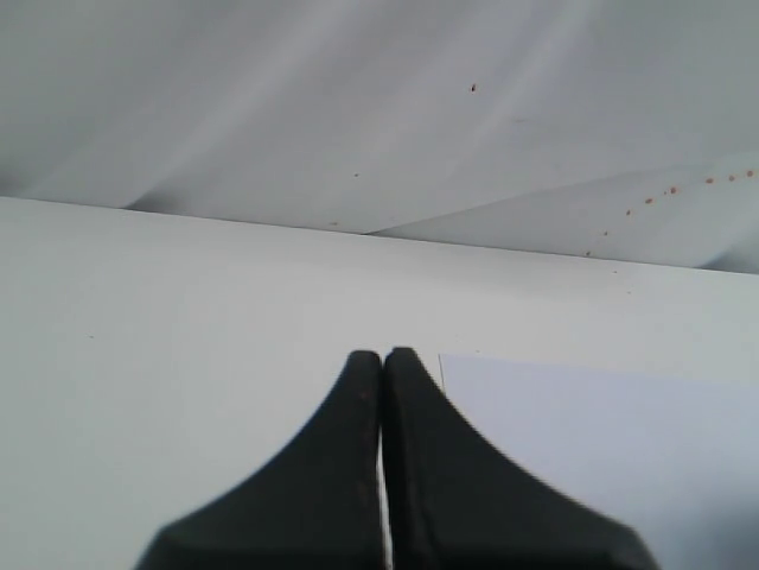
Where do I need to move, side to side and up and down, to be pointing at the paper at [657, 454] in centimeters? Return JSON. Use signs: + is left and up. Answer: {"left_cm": -20.1, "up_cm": -21.0}
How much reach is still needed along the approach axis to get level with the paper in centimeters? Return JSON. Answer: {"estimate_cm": 25.0}
